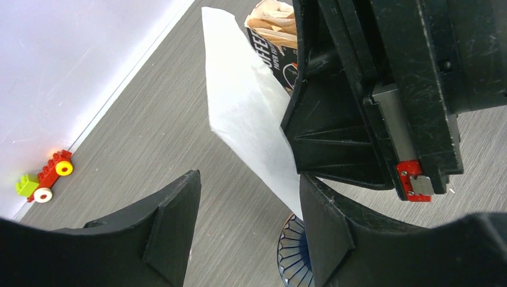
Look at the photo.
How far must you still advance to be level with the filter at pixel (x=245, y=113)?
Answer: 27mm
Tell me the sideways offset of the filter at pixel (x=245, y=113) relative to the end effector.
Answer: left by 2mm
